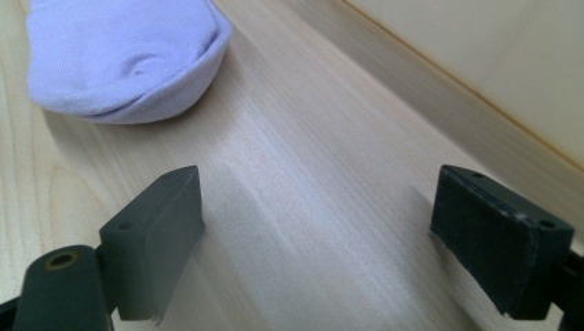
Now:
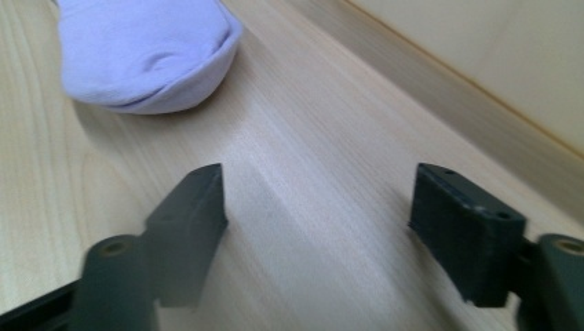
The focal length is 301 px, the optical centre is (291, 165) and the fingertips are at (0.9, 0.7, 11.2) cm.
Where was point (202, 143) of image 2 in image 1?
[186, 155]
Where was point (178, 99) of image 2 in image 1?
[158, 109]
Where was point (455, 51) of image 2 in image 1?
[459, 59]
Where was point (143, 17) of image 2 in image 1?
[124, 13]
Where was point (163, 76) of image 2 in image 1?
[141, 83]
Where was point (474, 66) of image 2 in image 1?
[479, 76]
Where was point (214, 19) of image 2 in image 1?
[201, 18]
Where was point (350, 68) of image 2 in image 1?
[347, 74]
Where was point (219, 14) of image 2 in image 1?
[207, 12]
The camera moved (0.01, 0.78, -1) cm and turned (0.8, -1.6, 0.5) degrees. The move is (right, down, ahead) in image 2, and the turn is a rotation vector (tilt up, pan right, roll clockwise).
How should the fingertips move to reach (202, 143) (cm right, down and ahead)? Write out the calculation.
Match in image 1: (186, 155)
Lens distortion: small
Without the rotation = (186, 155) rotated by (-0.8, 1.6, -0.5) degrees = (195, 160)
Parallax in y = 160 - 143 = 17 px
Pixels from centre = 160 - 165 = -5 px
Depth = (focal length × move down - pixels from centre × move ahead) / parallax = (301 × 0.78 - (-5) × (-1)) / 17 = (234.78 - 5) / 17 = 229.78 / 17 = 13.5 cm
Right of the camera = (x - centre x) × depth / focal length = (202 - 291) × 13.5 / 301 = -4.0 cm
Down from the camera = (y - centre y) × depth / focal length = (143 - 165) × 13.5 / 301 = -1.0 cm
From the fingertips = (right, down, depth) - fingertips = (-4.0, -1.0, 13.5) - (0.9, 0.7, 11.2) = (-4.9, -1.7, 2.3) cm
Would closing now pinch that exact spot? no
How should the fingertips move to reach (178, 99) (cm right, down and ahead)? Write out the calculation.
Match in image 1: (158, 109)
Lens distortion: small
Without the rotation = (158, 109) rotated by (-0.8, 1.6, -0.5) degrees = (168, 115)
Parallax in y = 115 - 99 = 16 px
Pixels from centre = 115 - 165 = -50 px
Depth = (focal length × move down - pixels from centre × move ahead) / parallax = (301 × 0.78 - (-50) × (-1)) / 16 = (234.78 - 50) / 16 = 184.78 / 16 = 11.5 cm
Right of the camera = (x - centre x) × depth / focal length = (178 - 291) × 11.5 / 301 = -4.3 cm
Down from the camera = (y - centre y) × depth / focal length = (99 - 165) × 11.5 / 301 = -2.5 cm
From the fingertips = (right, down, depth) - fingertips = (-4.3, -2.5, 11.5) - (0.9, 0.7, 11.2) = (-5.2, -3.2, 0.3) cm
Would closing now pinch that exact spot? no
